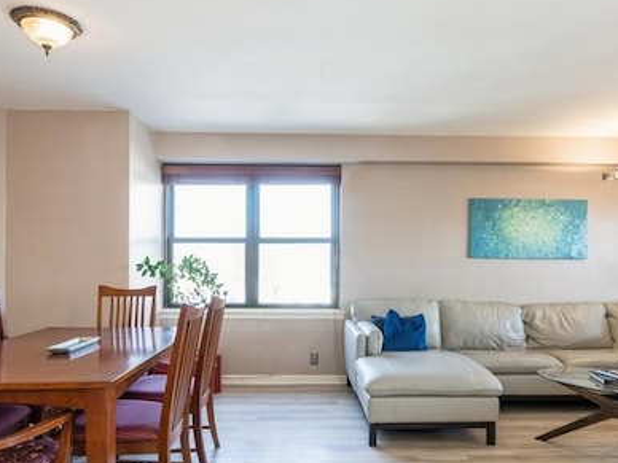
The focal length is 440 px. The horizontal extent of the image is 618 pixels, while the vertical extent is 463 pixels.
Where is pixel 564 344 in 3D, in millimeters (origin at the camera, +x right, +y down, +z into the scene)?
(2287, 1019, 3777)

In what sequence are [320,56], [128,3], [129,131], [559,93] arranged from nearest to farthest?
[128,3]
[320,56]
[559,93]
[129,131]

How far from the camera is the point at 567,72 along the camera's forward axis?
2799 millimetres

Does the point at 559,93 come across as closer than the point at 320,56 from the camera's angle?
No

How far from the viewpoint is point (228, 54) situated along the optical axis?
262 centimetres

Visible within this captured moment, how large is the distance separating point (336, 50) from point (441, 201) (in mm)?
2250

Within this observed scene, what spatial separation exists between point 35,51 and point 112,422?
2.20m

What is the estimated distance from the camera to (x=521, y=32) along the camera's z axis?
91.7 inches

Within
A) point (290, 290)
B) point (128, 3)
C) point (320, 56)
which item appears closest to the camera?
point (128, 3)

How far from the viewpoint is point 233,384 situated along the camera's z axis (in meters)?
4.06

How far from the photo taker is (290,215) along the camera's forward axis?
175 inches

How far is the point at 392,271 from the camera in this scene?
4281 mm

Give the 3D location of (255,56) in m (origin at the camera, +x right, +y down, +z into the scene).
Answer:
(-0.31, -1.01, 2.63)

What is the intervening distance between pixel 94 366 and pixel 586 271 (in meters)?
4.37

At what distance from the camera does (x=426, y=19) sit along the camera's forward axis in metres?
2.22

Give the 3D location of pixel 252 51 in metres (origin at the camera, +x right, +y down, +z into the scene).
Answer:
(-0.32, -1.01, 2.58)

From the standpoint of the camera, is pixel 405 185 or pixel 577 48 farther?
pixel 405 185

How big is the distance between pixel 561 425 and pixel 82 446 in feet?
10.1

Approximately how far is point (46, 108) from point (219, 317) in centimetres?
247

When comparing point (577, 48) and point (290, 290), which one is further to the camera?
point (290, 290)

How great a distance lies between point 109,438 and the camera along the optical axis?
1631 mm

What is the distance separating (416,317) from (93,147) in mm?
3029

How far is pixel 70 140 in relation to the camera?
3703 mm
